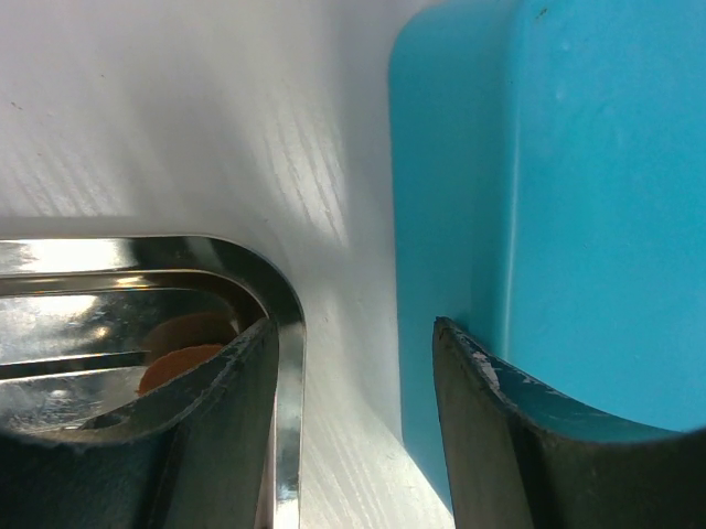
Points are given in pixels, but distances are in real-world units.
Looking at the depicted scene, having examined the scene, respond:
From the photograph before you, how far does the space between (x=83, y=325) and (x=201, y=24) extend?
0.307ft

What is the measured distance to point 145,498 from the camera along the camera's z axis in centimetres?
5.7

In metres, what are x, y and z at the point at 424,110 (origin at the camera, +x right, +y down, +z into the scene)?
(0.022, -0.047, 0.144)

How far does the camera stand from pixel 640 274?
14.6 cm

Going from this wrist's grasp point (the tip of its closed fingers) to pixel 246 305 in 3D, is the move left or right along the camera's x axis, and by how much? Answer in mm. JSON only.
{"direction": "left", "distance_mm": 34}

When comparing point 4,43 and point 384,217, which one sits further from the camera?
point 384,217

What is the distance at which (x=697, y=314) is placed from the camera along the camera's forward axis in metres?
0.16

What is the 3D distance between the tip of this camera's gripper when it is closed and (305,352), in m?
0.03

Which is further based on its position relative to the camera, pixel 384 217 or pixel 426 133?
pixel 384 217

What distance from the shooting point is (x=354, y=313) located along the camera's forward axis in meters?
0.17

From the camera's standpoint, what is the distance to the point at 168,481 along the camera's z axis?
6.2cm

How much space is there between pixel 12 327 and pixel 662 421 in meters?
0.21

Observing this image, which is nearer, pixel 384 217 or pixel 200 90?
pixel 200 90

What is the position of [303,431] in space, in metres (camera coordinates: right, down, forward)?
(-0.019, 0.063, 0.181)

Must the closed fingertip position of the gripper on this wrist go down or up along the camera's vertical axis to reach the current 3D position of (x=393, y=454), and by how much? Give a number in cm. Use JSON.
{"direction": "down", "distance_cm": 6.1}

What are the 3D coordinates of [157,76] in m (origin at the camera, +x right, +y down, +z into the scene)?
(-0.054, -0.052, 0.131)

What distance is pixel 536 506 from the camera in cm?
6.2

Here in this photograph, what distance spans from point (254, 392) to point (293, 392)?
2.51 inches

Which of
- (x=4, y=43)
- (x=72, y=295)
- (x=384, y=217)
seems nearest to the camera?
(x=4, y=43)

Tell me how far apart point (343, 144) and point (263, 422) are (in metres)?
0.09

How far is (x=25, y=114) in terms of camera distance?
12.3 centimetres

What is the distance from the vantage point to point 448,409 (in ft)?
0.39

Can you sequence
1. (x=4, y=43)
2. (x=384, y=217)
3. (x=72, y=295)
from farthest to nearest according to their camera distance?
(x=384, y=217)
(x=72, y=295)
(x=4, y=43)

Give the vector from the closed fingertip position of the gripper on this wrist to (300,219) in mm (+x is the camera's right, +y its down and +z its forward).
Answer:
(-18, -34, 8)

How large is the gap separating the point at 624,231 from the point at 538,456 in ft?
0.35

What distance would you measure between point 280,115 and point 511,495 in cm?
11.9

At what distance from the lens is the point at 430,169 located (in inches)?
5.78
